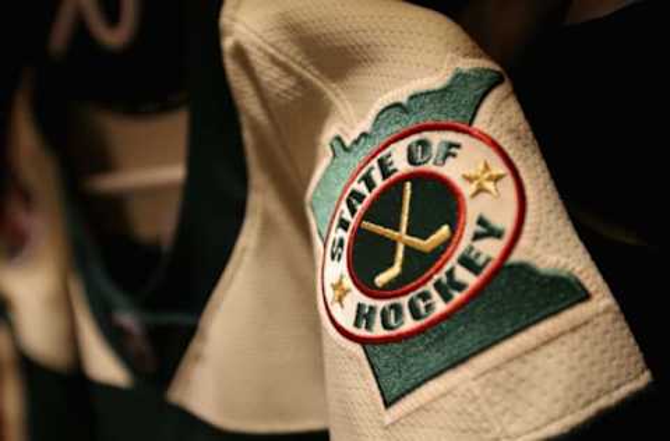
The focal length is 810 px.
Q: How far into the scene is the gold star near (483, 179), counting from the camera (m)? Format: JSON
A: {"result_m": 0.255}
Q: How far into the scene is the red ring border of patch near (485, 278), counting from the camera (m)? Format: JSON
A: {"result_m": 0.246}
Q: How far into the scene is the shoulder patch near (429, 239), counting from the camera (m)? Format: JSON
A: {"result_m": 0.260}
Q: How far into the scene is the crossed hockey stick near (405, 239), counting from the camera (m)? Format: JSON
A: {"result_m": 0.267}
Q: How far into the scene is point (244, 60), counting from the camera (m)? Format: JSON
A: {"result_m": 0.336}
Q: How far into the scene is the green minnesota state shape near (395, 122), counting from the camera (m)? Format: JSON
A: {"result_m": 0.282}
